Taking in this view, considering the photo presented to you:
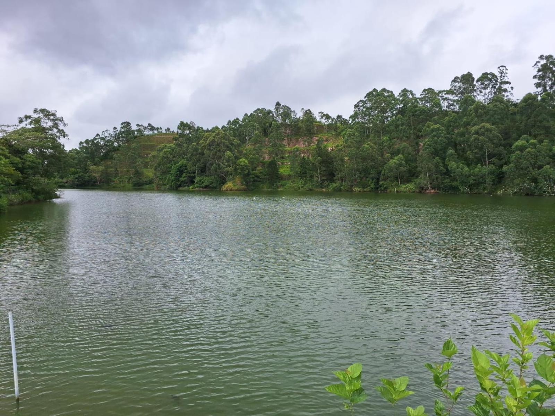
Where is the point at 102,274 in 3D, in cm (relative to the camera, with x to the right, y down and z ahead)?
(-892, 338, 1764)

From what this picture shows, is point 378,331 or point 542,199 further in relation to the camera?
point 542,199

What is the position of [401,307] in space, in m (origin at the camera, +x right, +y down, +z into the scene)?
(4.75, 3.82, 13.31)

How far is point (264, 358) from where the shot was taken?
958 centimetres

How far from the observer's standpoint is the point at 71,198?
7075 cm

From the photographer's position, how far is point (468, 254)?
22.0m

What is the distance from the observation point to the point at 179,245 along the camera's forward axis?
24.5 meters

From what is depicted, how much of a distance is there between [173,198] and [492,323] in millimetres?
69459

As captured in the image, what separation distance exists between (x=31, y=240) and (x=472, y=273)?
29.3 metres

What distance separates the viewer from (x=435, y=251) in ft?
74.4

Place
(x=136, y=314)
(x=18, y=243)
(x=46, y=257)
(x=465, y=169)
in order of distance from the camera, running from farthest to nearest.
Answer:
(x=465, y=169), (x=18, y=243), (x=46, y=257), (x=136, y=314)

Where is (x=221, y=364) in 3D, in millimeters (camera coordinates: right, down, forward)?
(-1517, 4206, 9328)

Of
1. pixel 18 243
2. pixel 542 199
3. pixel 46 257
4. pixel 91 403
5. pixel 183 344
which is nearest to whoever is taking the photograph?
pixel 91 403

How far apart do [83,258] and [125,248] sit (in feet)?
10.4

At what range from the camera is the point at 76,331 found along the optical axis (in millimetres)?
11305

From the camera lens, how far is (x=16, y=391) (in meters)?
7.68

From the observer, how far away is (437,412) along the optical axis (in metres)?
4.36

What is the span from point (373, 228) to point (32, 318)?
26.7m

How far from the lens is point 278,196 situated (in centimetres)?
7962

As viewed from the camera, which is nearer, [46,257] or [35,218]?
[46,257]

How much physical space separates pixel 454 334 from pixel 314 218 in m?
28.3

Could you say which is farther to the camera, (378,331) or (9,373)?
(378,331)

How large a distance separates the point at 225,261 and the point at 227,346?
32.8ft
